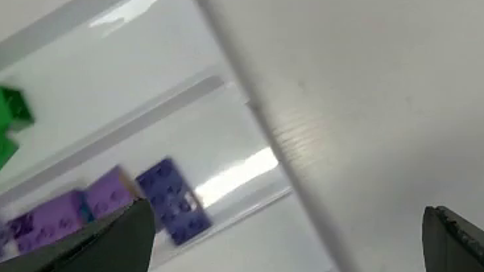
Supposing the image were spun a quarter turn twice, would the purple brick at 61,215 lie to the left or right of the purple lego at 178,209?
right
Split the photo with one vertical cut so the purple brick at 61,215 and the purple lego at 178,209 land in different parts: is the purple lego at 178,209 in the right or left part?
right
